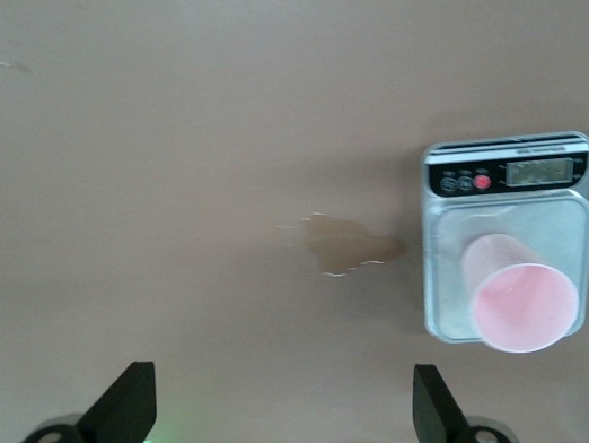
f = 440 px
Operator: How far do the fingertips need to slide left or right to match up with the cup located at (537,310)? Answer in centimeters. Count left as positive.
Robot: -19.2
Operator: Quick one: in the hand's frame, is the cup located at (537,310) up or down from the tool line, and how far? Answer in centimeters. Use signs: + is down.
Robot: 3.7
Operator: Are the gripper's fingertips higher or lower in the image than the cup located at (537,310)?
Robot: lower
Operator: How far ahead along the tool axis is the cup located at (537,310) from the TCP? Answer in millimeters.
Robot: 186
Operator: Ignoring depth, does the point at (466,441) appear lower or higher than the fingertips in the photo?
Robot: lower
